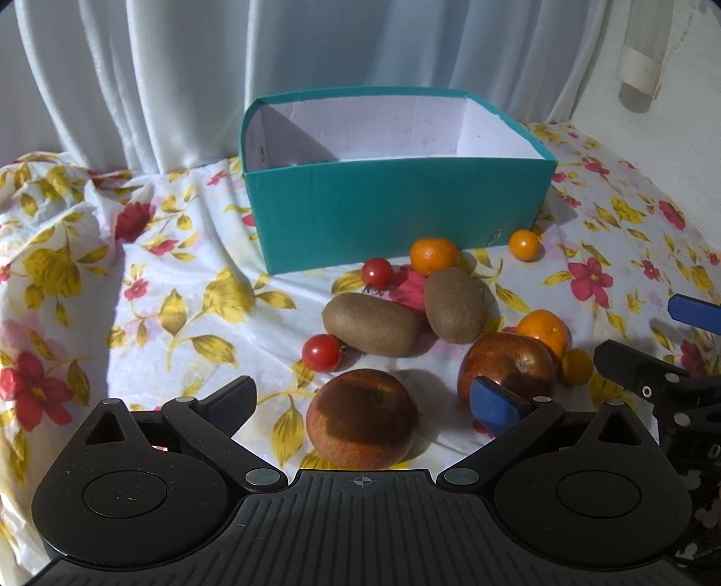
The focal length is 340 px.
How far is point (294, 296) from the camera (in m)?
0.292
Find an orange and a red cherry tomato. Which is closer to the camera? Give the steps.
Orange: pixel (431, 255), depth: about 28.1 cm
Red cherry tomato: pixel (321, 353), depth: about 23.3 cm
Comparison: 23.3 < 28.1
Closer: red cherry tomato
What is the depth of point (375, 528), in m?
0.048
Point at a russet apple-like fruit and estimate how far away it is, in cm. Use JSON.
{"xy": [361, 422], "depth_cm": 17.3}
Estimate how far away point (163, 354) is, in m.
0.250
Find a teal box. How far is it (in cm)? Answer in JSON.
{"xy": [354, 173], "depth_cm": 23.9}
